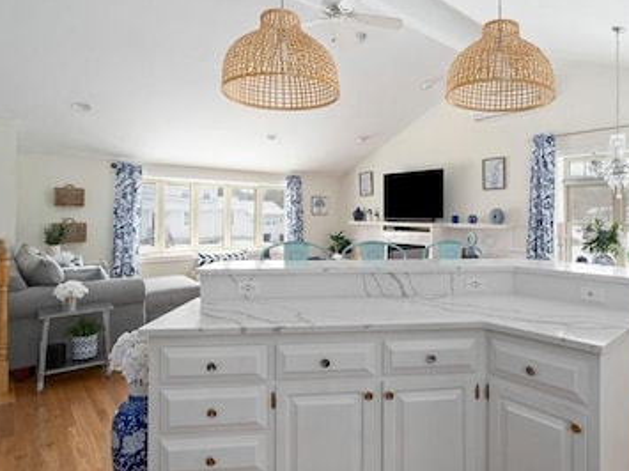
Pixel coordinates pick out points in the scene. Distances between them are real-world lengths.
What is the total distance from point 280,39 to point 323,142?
5606 millimetres

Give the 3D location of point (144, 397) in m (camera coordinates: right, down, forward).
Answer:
(-0.77, 0.76, 2.42)

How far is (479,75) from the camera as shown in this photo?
5.94ft

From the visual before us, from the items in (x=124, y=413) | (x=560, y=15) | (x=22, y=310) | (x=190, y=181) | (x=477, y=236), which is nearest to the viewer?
(x=124, y=413)

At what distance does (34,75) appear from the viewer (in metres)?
4.59

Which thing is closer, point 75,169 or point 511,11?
point 511,11

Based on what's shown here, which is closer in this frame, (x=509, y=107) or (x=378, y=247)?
(x=509, y=107)

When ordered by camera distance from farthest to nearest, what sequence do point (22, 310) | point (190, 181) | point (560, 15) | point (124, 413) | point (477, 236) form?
point (190, 181) > point (477, 236) > point (22, 310) > point (560, 15) > point (124, 413)

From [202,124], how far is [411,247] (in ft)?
11.8

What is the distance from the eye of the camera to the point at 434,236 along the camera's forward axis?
22.7 feet

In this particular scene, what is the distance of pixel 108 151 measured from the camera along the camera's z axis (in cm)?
687

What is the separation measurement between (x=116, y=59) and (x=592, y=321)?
4543mm

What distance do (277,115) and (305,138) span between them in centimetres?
86

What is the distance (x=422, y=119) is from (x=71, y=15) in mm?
4938

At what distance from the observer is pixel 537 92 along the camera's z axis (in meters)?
2.05

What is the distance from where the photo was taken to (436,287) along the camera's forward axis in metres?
2.35

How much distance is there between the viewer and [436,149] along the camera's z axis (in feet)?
23.1

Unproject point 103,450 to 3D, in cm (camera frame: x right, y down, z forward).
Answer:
(-116, 122, 297)

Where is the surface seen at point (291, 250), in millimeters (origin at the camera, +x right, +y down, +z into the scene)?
(-150, 115, 3989)

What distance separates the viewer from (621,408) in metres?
1.62

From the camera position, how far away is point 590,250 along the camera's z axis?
3995 mm

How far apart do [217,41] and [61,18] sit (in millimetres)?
1176

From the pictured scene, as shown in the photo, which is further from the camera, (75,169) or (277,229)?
(277,229)
